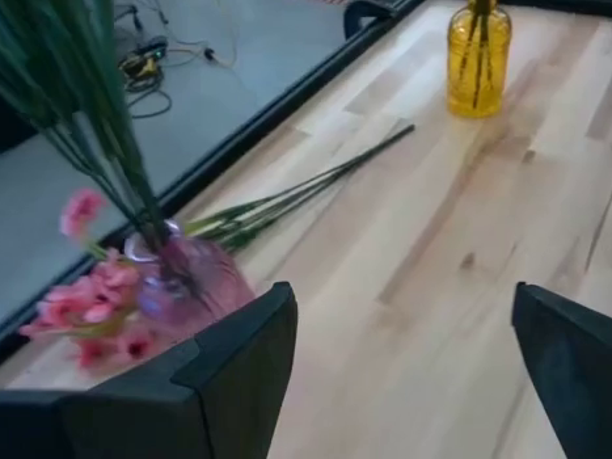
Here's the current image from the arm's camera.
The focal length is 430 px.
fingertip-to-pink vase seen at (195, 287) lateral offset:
left 10.9 cm
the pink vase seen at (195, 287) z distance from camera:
24.1 cm
